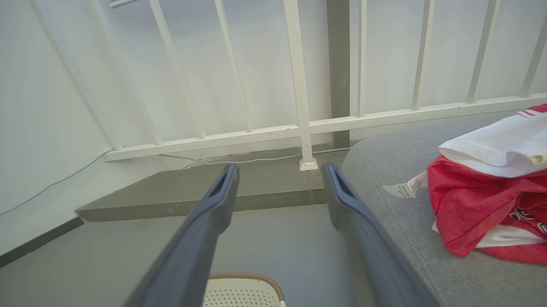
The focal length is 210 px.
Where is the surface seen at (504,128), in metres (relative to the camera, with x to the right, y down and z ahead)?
(0.248, -0.028, 0.212)

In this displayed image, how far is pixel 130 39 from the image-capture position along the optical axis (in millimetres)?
809

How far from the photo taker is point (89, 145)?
824 millimetres

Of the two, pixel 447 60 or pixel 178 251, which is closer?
pixel 178 251

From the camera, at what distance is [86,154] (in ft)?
2.717

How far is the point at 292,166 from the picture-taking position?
87.5 cm

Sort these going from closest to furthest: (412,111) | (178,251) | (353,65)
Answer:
(178,251)
(412,111)
(353,65)

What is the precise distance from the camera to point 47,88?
688 millimetres

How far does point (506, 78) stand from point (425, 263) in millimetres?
893

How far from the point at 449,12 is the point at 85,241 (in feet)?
5.370

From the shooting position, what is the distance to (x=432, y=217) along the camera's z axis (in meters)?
0.255

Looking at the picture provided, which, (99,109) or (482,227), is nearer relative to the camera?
(482,227)

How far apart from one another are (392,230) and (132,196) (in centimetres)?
98.0

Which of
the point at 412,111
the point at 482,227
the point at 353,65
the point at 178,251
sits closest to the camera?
the point at 178,251

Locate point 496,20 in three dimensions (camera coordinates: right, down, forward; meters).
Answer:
(0.649, -0.391, 0.562)

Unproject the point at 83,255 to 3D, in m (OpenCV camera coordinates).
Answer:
(-0.702, 0.377, 0.742)

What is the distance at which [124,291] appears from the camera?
59.5cm

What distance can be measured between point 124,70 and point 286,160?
72.8cm

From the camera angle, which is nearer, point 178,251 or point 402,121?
point 178,251

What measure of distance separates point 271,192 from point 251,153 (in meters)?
0.336

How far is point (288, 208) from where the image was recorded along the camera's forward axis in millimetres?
767

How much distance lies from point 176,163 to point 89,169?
346 millimetres

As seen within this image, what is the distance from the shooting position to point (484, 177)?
201mm
